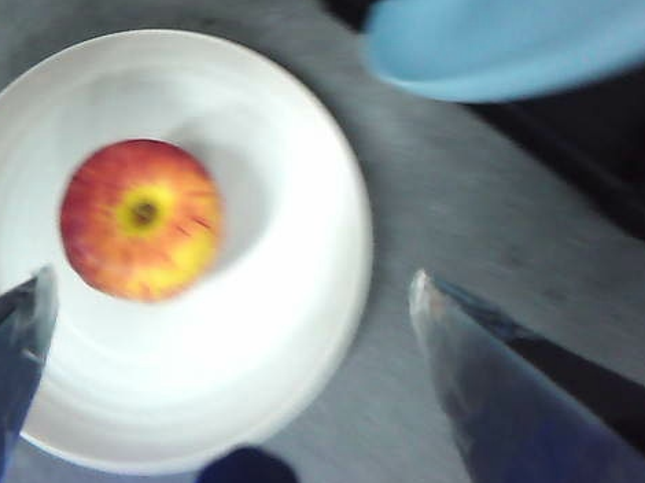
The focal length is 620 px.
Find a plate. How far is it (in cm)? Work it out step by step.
Pixel: (154, 387)
Endpoints: (26, 72), (286, 422)
Size in pixels = √((286 − 26)² + (422 − 72)²) = 436 px
True size ≈ 20.2 cm
Depth = focal length × true size ÷ size in pixels = 620 × 20.2 ÷ 436 = 28.7 cm
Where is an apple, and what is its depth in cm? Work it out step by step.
Pixel: (139, 218)
Endpoints: (60, 208), (219, 230)
Size in pixels = √((219 − 60)² + (230 − 208)²) = 161 px
True size ≈ 6.3 cm
Depth = focal length × true size ÷ size in pixels = 620 × 6.3 ÷ 161 = 24.3 cm
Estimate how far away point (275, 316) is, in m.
0.291
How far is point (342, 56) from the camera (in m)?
0.317
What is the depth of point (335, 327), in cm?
27.7
